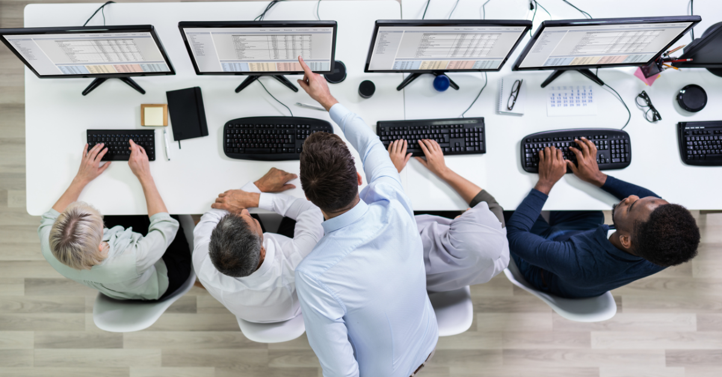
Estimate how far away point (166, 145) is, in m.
1.76
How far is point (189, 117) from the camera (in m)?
1.77
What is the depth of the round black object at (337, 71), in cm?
179.4
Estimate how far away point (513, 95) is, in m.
1.80
